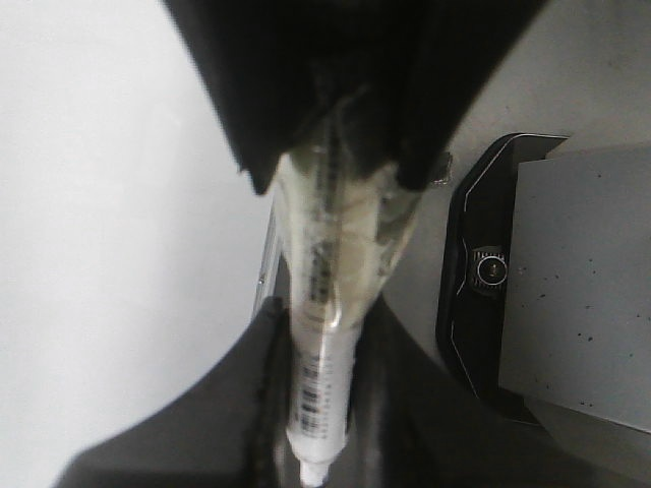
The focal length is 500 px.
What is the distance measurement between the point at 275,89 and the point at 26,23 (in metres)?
0.251

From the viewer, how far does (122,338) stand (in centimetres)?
31.5

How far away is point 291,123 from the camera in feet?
0.239

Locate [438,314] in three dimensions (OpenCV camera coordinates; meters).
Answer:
(0.215, 0.174, 0.957)

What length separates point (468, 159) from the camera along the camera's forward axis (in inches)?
38.84

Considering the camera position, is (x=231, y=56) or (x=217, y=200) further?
(x=217, y=200)

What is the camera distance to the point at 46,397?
28.5 cm

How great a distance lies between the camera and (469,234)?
0.892 m

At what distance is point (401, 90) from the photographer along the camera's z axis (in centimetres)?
6.9

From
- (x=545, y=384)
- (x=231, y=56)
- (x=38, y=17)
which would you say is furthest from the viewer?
(x=545, y=384)

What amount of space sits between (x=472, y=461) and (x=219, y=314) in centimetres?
32.6

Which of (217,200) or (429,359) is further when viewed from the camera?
(217,200)

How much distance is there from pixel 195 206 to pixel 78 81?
10.5cm

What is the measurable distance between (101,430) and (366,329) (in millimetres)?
275

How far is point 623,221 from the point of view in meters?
0.560

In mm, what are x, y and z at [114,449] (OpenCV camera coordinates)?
(-26, 27, 61)

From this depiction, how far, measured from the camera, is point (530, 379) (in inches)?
27.43

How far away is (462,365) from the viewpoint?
0.872 metres

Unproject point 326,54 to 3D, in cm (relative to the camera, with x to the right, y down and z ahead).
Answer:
(0.0, -2.2, 6.6)

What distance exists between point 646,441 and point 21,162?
59.8 cm

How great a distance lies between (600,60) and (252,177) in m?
1.084

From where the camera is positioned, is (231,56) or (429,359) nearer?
(231,56)

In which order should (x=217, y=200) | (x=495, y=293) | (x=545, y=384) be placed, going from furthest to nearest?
(x=495, y=293), (x=545, y=384), (x=217, y=200)
